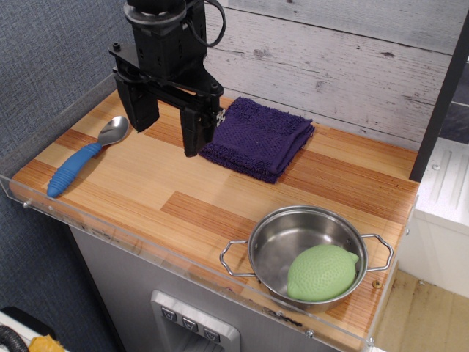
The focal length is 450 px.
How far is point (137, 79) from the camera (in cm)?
34.1
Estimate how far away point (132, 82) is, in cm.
33.9
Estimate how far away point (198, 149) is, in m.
0.35
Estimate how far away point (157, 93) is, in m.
0.34
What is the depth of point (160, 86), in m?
0.33
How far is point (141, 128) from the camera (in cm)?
37.2
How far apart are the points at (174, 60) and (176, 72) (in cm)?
1.0
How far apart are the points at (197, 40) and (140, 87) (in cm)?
6.1
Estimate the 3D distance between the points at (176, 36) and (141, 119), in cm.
9.2
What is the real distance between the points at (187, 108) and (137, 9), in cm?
7.1
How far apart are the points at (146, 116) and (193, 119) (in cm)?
7.4
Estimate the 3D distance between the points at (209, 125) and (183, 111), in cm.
3.6
